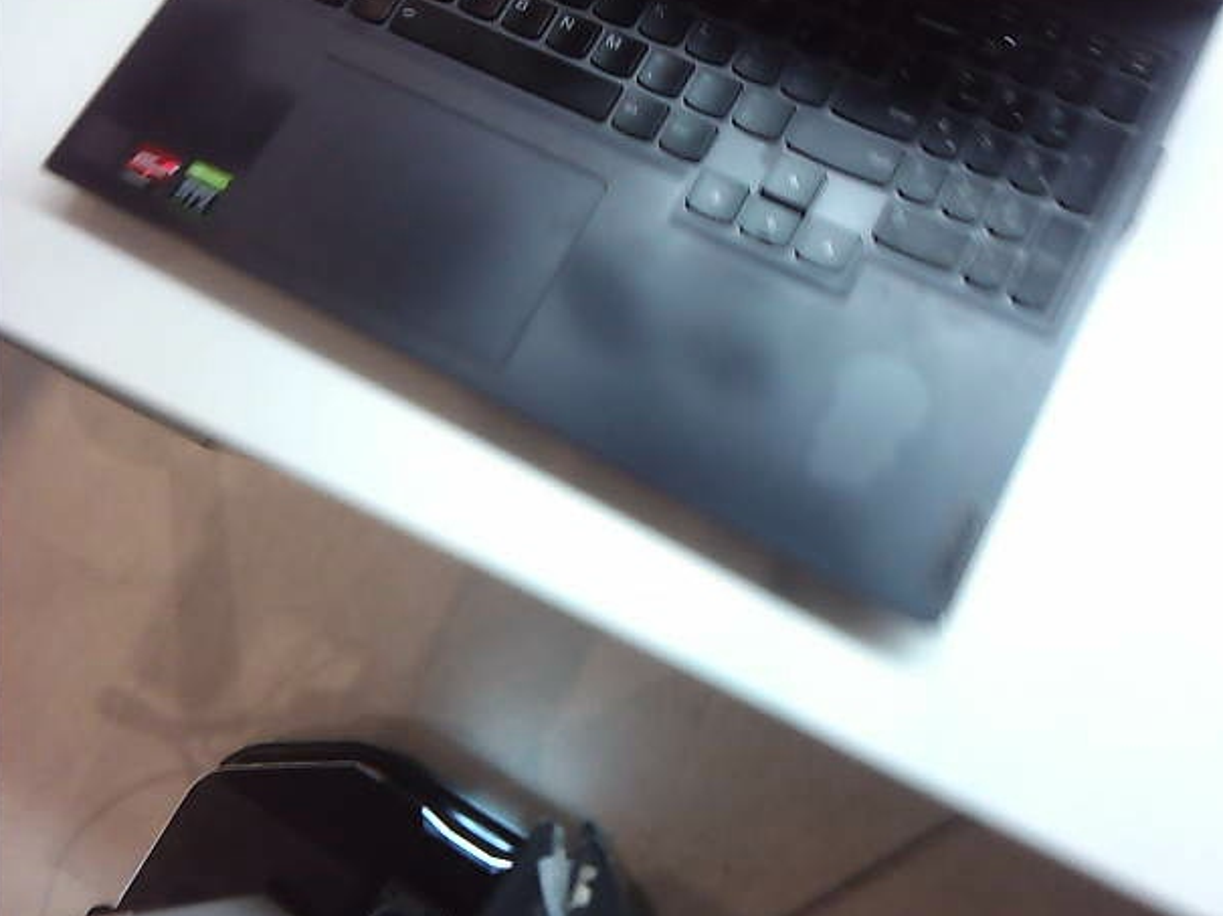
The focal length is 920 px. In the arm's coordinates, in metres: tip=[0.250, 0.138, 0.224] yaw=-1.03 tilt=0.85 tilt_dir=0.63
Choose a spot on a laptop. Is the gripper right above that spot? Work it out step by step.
Laptop: at (767, 239)
Spot straight below the gripper: (737, 759)
Offset right in the image: about 0.027 m
Offset up in the image: about 0.171 m
Image right, in the arm's axes = (cos(yaw), sin(yaw)) = (cos(-1.03), sin(-1.03)) = (0.515, -0.857)
Image up, in the arm's axes = (-sin(yaw), cos(yaw)) = (0.857, 0.515)
Move = offset right * image right + offset up * image up = 0.027 * (0.515, -0.857) + 0.171 * (0.857, 0.515) = (0.160, 0.065) m
New position = tip + move = (0.250, 0.138) + (0.160, 0.065) = (0.410, 0.203) m
Distance to move = sqrt(0.160^2 + 0.065^2) = 0.173 m
Lined up (within 0.02 m)? 0.173 >= 0.02, so no
